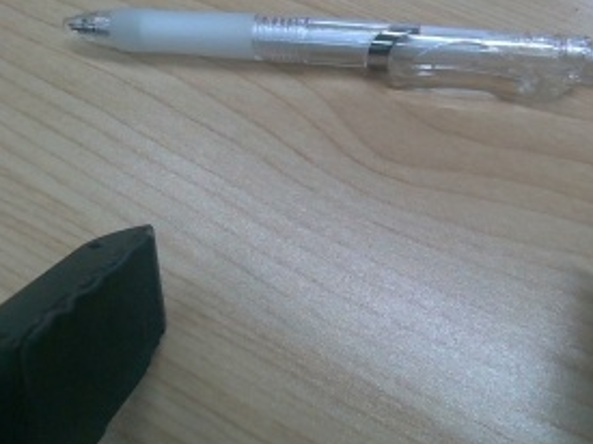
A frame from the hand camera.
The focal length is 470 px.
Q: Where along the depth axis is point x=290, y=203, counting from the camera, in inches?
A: 4.4 inches.
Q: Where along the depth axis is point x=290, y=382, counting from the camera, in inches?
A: 3.7 inches.
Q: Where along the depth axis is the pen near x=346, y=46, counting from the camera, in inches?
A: 4.7 inches.
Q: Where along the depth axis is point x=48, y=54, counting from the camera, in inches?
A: 5.5 inches.
